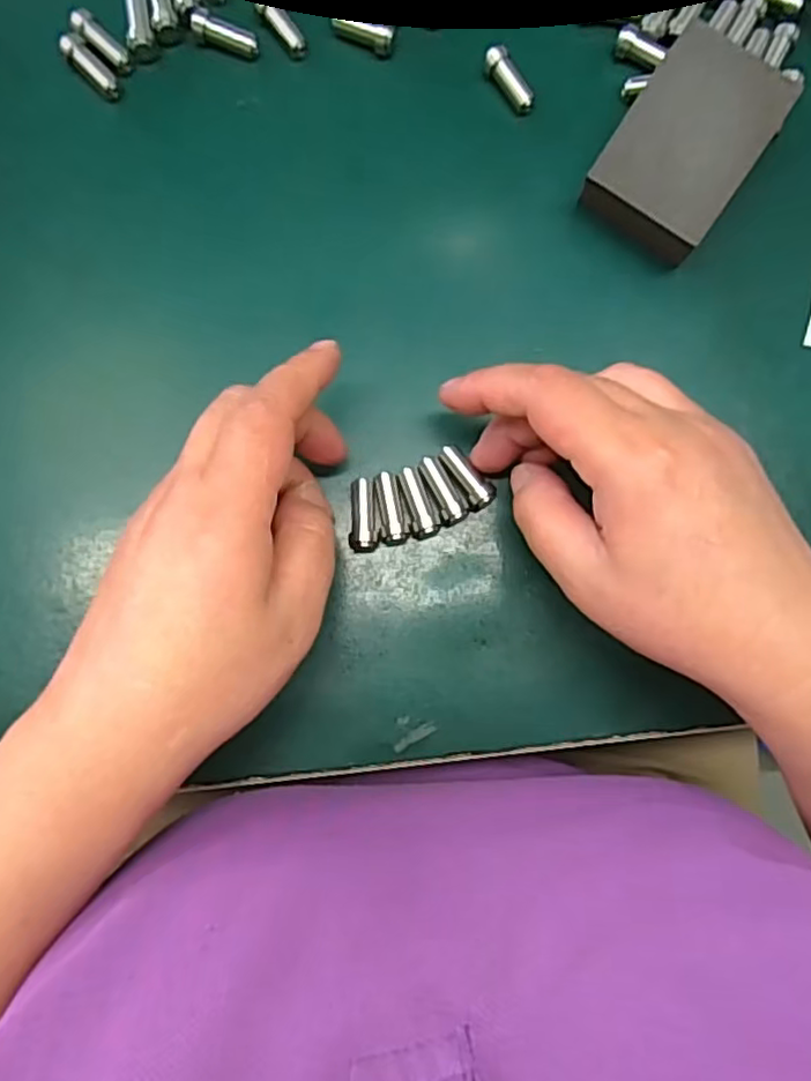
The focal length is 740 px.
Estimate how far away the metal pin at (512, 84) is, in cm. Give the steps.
Endpoints: (488, 48), (528, 113)
Physical size ≈ 3.2 cm
Size in the image = √((528 − 488)² + (113 − 48)²) = 76 px
Depth = focal length × physical size ÷ size in the image = 740 × 3.2 ÷ 76 = 31.2 cm
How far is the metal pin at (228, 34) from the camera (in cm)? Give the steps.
Endpoints: (189, 20), (258, 54)
Physical size ≈ 3.2 cm
Size in the image = √((258 − 189)² + (54 − 20)²) = 77 px
Depth = focal length × physical size ÷ size in the image = 740 × 3.2 ÷ 77 = 30.8 cm
